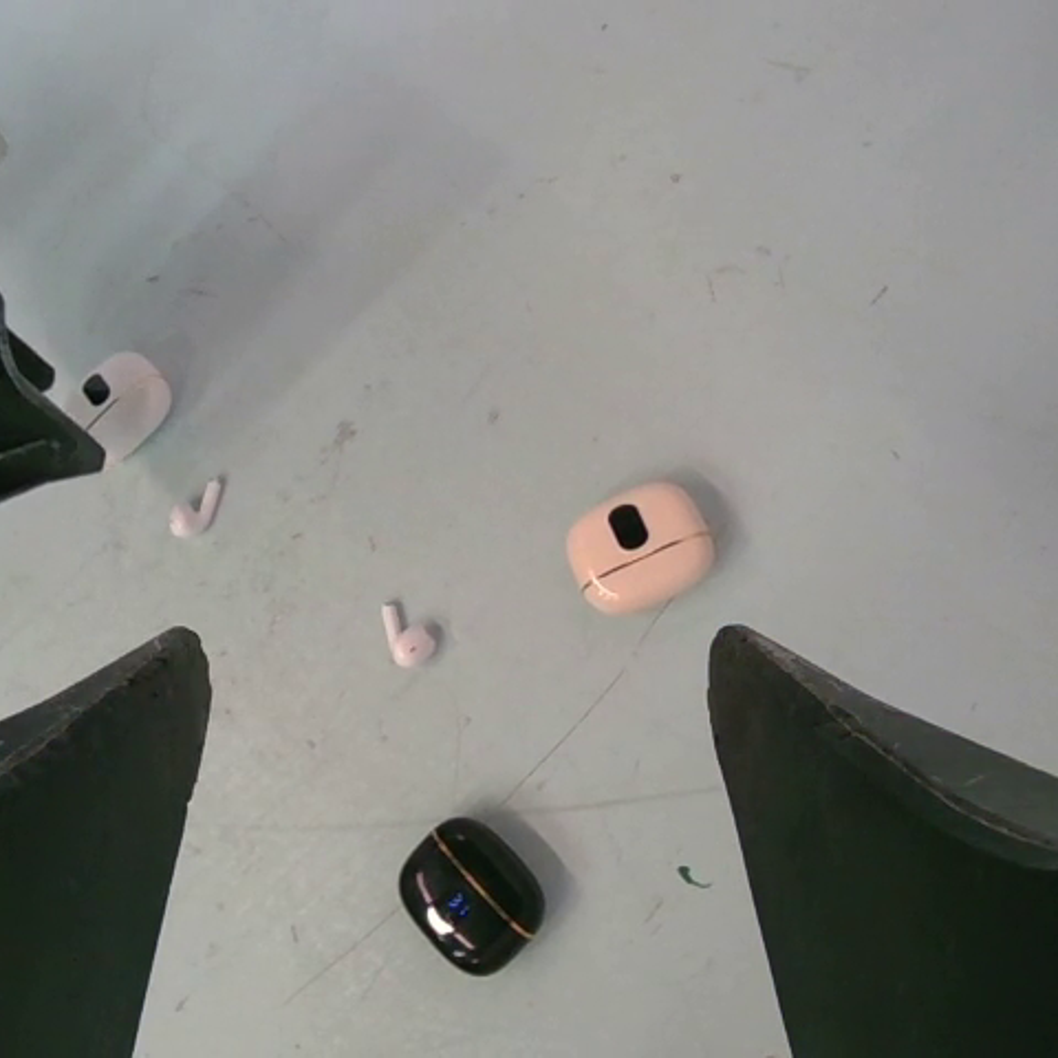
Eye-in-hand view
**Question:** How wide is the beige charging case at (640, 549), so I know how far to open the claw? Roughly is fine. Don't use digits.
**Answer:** two inches

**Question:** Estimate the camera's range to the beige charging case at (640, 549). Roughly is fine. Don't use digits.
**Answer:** fourteen inches

